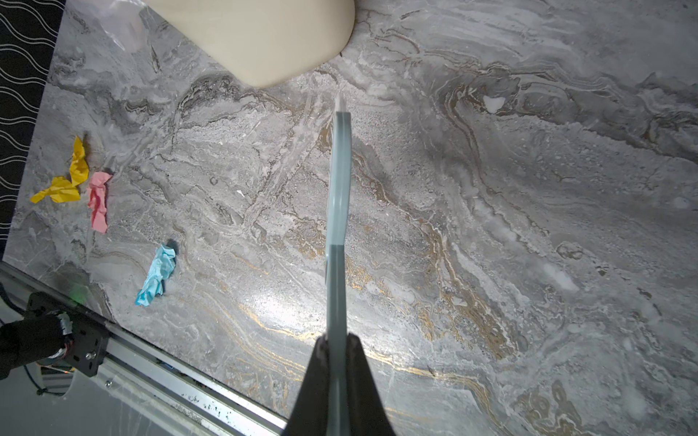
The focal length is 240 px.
Which has more distance from the camera: the spot at [594, 363] or the spot at [83, 361]?

The spot at [83, 361].

I'd like to know which is nearer the camera: the spot at [136, 188] or the spot at [538, 396].

The spot at [538, 396].

depth check: the spot at [412, 356] vs the spot at [201, 291], which is farther

The spot at [201, 291].

Say the depth of the spot at [609, 45].

About 24.1 cm.

How far from the spot at [412, 356] is the spot at [136, 188]?

About 47.6 cm.

